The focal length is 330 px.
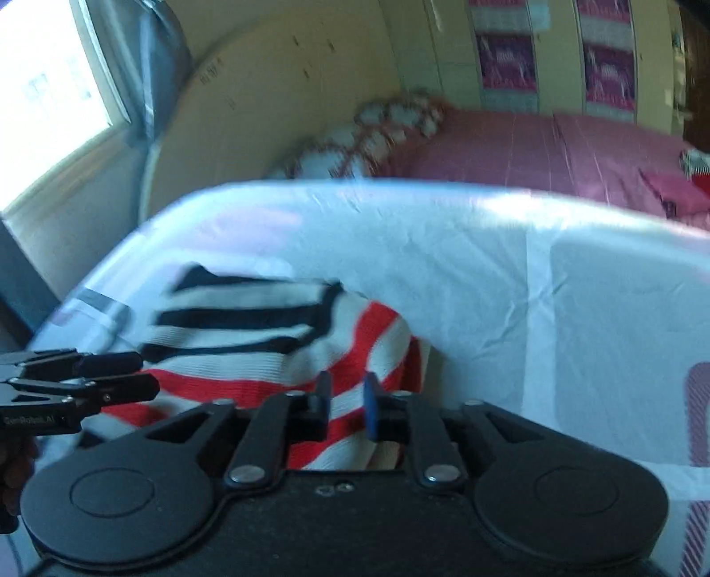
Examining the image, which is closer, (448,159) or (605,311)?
(605,311)

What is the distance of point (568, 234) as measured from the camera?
28.7 cm

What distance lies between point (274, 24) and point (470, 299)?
1.440 meters

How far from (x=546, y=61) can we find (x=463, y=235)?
237.0 centimetres

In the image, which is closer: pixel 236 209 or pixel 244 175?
pixel 236 209

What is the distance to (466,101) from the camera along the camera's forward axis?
2.060 meters

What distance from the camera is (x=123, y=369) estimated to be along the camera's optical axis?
0.686 ft

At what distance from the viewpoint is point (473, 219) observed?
0.335 metres

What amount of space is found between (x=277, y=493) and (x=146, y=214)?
100.6 centimetres

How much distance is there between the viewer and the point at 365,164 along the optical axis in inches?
40.78

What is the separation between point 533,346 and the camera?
8.39 inches

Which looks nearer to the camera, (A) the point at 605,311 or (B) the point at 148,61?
(A) the point at 605,311

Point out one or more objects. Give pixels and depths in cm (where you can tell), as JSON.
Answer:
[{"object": "white sheet", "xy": [488, 275], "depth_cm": 27.1}, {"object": "window", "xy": [48, 89]}]

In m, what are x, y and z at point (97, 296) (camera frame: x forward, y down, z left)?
(0.403, -0.011, 0.383)

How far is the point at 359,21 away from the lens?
1541mm

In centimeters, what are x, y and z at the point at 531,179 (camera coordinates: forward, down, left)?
(94.2, -41.7, -61.7)

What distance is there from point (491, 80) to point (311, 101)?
58.04 inches

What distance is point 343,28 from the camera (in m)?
1.414
